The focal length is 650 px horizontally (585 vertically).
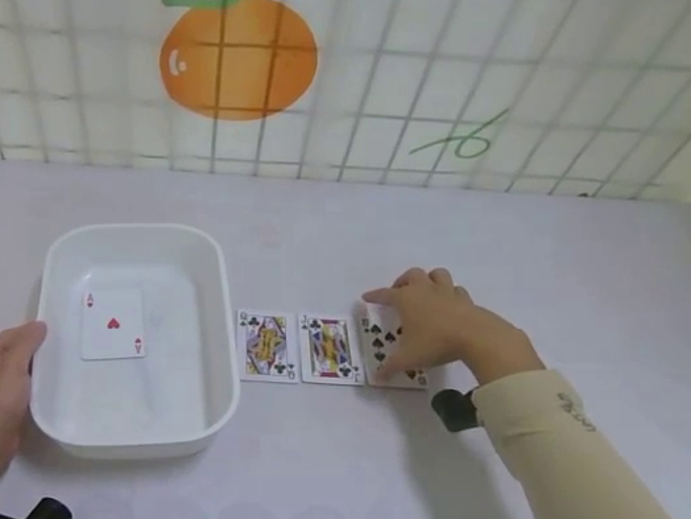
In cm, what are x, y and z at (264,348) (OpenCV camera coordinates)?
(-7.6, 9.3, 61.2)

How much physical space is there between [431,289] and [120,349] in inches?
11.23

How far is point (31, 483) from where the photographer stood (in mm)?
487

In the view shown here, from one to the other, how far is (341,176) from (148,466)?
44.2cm

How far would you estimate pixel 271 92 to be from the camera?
26.78 inches

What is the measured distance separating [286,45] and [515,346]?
368 mm

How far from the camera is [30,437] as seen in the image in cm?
51.1

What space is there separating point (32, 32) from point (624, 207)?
2.331 ft

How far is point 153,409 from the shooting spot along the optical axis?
54.1cm

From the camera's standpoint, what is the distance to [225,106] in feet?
2.276

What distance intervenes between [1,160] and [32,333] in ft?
1.155

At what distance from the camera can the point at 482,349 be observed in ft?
1.669

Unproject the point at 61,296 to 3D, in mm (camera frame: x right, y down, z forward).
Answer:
(-274, 40, 597)

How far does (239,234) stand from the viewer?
2.326 feet

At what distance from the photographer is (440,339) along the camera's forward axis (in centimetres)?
52.9

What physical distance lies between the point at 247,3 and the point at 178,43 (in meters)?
0.081

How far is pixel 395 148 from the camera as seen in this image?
76.8 centimetres

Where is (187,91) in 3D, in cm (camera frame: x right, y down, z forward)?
(-16.3, -19.5, 66.3)
